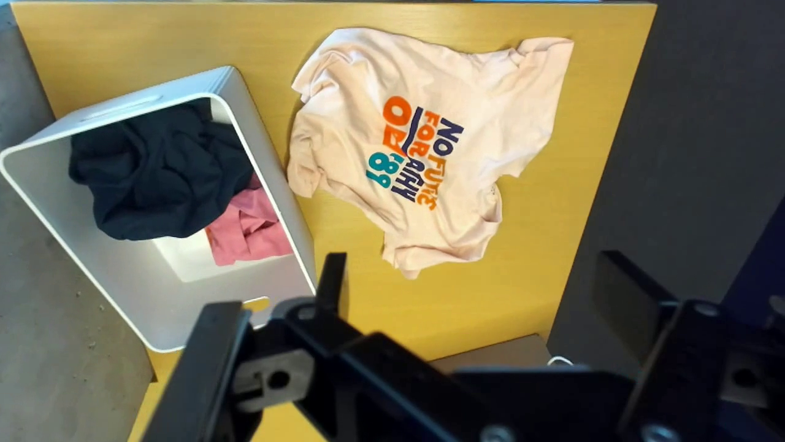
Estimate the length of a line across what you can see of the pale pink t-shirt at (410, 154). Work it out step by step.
True size ~ 41.1 cm
Edge pixels: (290, 148), (530, 160)
Apparent size = sqrt((530 - 290)**2 + (160 - 148)**2) = 240 px
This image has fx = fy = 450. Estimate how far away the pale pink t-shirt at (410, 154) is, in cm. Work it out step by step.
Distance = focal length * true size / apparent size = 450 * 41.1 / 240 = 77.1 cm
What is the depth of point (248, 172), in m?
0.70
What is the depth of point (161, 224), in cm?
65.8
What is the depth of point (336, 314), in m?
0.12
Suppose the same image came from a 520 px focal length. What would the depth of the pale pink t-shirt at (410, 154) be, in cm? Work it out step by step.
Distance = focal length * true size / apparent size = 520 * 41.1 / 240 = 89.0 cm
